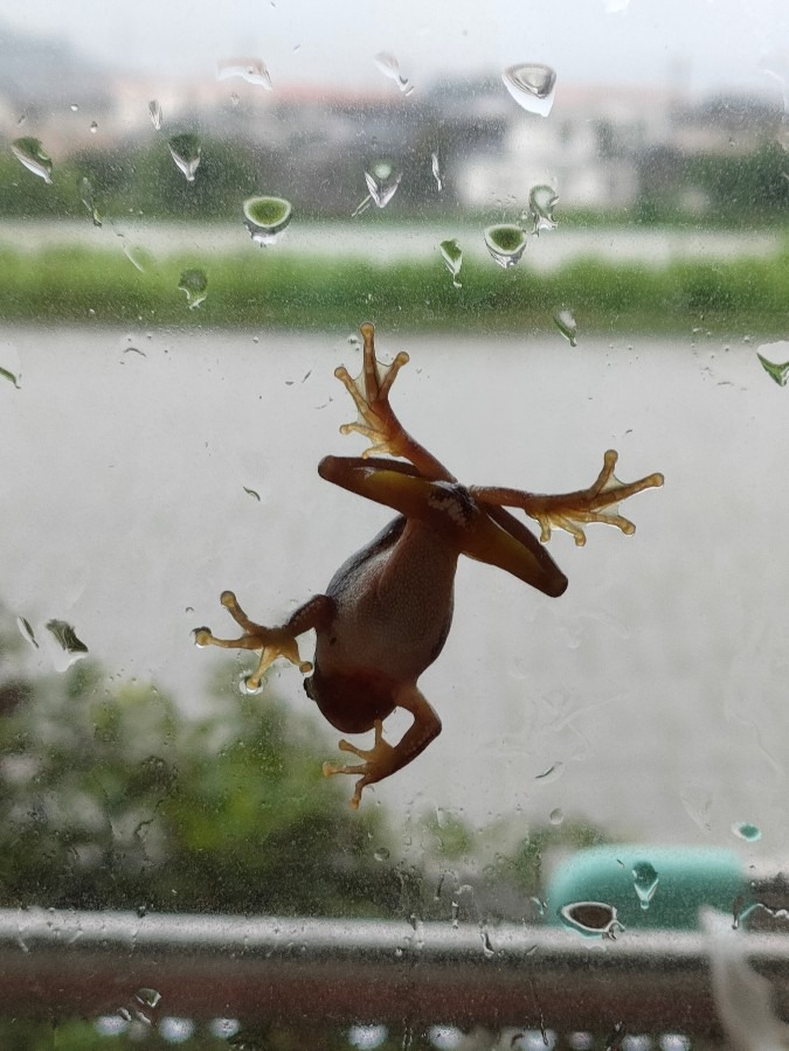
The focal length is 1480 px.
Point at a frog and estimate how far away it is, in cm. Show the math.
Position in the image: (408, 575)
Edge pixels: (324, 771), (608, 452)
Size in pixels = √((608 − 324)² + (771 − 452)²) = 427 px
Actual size ≈ 5.7 cm
Depth = focal length × actual size / size in pixels = 1480 × 5.7 / 427 = 19.8 cm
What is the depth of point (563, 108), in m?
0.206
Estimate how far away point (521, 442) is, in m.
0.213
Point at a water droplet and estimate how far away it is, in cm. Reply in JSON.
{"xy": [592, 919], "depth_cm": 20.3}
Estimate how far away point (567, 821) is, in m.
0.206
